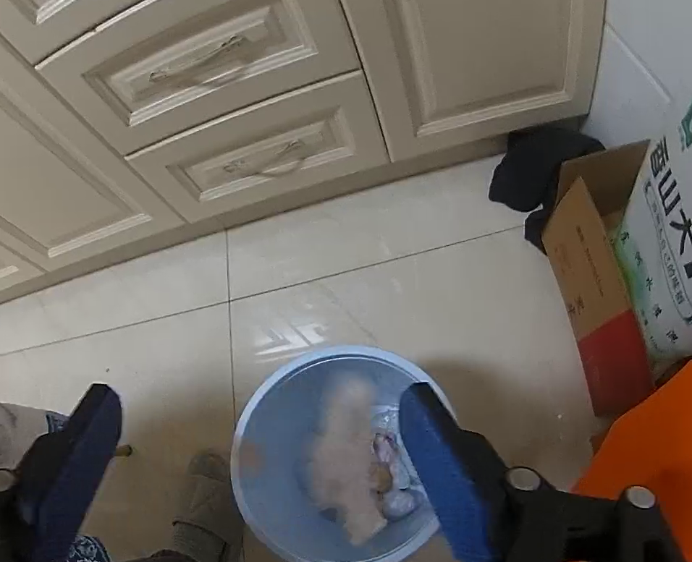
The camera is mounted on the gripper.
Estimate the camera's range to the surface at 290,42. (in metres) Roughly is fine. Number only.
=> 0.54
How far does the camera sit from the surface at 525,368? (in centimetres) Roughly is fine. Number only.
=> 71
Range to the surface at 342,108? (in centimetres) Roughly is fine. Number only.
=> 68
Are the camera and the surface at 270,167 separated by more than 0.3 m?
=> Yes
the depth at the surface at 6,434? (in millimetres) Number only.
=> 291
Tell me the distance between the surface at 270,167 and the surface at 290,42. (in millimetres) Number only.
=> 266
